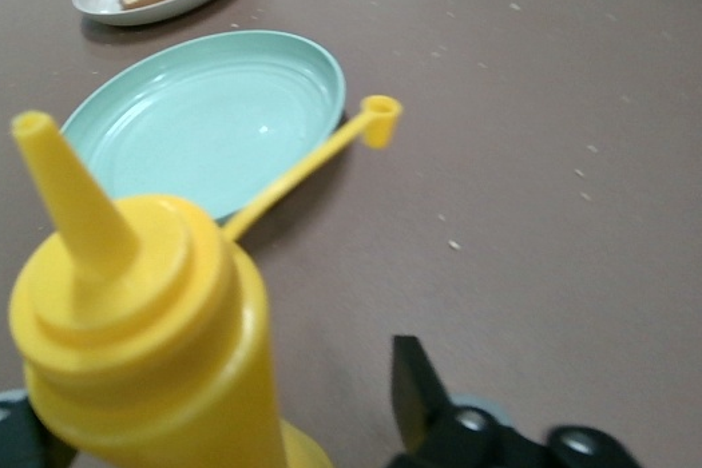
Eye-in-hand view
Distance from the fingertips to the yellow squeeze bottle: 92 mm.
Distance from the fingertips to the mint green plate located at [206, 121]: 222 mm.
